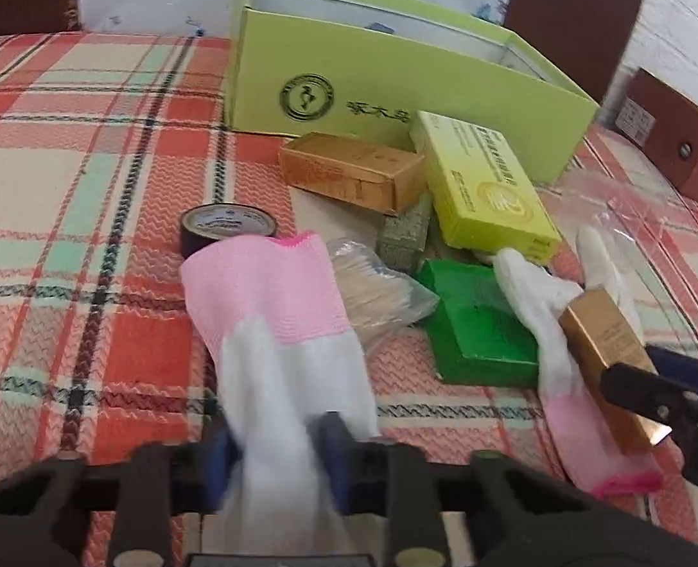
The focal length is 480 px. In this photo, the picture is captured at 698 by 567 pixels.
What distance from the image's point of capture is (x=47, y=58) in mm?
346

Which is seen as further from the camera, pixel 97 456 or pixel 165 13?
pixel 165 13

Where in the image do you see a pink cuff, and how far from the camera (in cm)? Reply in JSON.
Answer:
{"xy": [273, 316], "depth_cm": 16.5}

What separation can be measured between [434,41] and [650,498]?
42.9 cm

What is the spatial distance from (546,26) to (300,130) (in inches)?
16.79

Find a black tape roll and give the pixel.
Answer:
(221, 226)

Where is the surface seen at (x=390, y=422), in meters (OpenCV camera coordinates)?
(0.018, 0.055, 0.185)

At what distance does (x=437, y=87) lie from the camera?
1.011 feet

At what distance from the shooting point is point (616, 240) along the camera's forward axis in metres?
0.374

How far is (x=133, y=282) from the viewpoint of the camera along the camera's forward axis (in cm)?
19.9

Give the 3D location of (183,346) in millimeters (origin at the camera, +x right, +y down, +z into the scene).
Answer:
(-67, 25, 183)

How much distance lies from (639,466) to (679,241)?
369 mm

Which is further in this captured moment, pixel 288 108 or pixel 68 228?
pixel 288 108

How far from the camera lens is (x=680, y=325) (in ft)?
1.038

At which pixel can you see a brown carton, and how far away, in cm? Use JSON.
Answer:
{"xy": [353, 171], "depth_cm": 25.1}

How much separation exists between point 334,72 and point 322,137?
4.9cm

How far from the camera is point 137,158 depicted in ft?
0.871

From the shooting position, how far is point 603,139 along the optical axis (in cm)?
55.8

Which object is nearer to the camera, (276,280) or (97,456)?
(97,456)

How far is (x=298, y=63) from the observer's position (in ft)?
0.914
